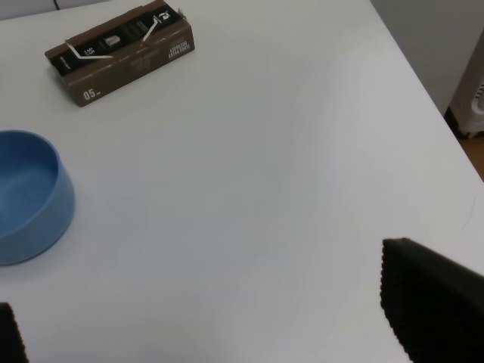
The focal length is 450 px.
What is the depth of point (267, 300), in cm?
34.7
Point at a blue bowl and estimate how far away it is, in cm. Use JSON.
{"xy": [26, 193], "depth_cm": 41.7}
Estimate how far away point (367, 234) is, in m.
0.38
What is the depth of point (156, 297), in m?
0.35
